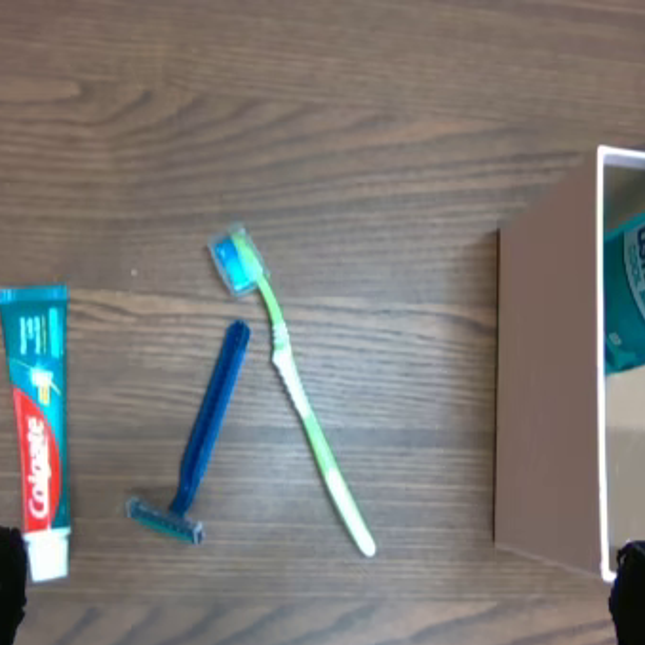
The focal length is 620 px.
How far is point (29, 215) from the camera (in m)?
0.333
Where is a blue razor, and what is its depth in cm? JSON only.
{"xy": [168, 522], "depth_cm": 30.9}
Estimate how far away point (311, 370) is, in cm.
34.0
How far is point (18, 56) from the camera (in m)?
0.349
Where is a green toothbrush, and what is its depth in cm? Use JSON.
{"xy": [234, 255], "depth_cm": 33.3}
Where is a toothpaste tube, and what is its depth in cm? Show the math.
Position in the image: (33, 307)
Edge pixels: (31, 288), (33, 579)
Size in pixels = √((33 − 31)² + (579 − 288)²) = 291 px
Actual size ≈ 14.3 cm
Depth = focal length × actual size / size in pixels = 620 × 14.3 / 291 = 30.5 cm
